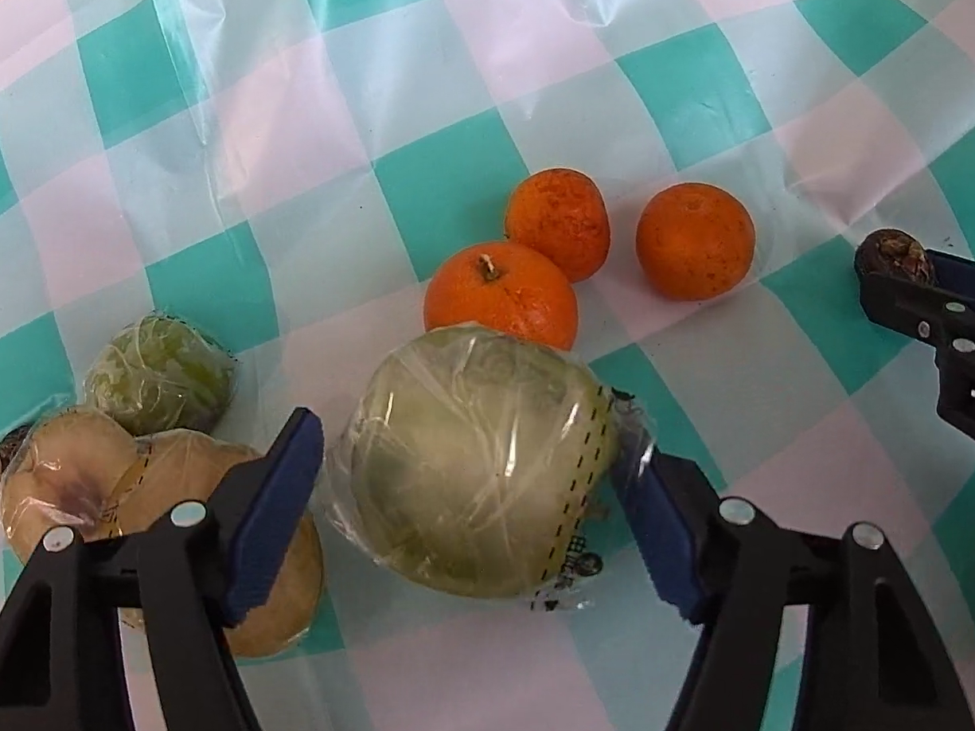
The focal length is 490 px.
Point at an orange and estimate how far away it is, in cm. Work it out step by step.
Location: (504, 287)
Edges: (430, 280), (576, 301)
Apparent size = √((576 - 430)² + (301 - 280)²) = 148 px
Actual size ≈ 4.2 cm
Depth = focal length × actual size / apparent size = 490 × 4.2 / 148 = 13.9 cm
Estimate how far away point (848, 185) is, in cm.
16.2
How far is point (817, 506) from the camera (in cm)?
10.6
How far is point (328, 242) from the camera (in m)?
0.193
